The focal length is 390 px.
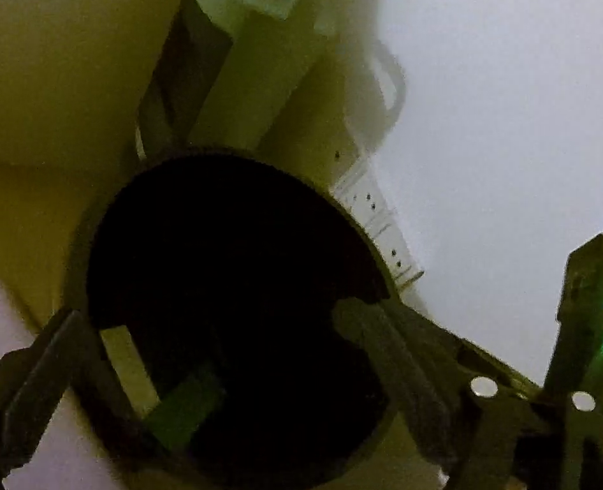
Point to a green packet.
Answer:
[186,408]

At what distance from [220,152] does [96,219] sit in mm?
129

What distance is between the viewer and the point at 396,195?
511 mm

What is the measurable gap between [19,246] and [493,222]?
0.772 m

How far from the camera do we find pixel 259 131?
578 mm

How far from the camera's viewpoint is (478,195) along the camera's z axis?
0.419 metres

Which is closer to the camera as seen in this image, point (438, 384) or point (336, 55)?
point (438, 384)

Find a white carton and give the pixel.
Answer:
[125, 363]

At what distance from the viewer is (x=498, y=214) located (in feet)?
1.312

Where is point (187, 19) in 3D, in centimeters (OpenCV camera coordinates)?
(-13.6, -28.5, 42.4)

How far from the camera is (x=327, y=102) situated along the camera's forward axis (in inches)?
24.16

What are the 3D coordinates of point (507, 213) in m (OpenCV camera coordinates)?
(0.229, -0.028, 0.392)

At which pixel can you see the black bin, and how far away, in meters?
(234, 219), 0.381 meters

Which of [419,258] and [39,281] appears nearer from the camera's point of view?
[419,258]

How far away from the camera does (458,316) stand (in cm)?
43.5

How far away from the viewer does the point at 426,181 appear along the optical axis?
1.561 ft

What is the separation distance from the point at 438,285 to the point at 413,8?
0.372 meters

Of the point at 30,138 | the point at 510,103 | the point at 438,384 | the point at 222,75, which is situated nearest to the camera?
the point at 438,384

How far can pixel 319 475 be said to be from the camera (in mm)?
221

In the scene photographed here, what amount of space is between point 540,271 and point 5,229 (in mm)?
852
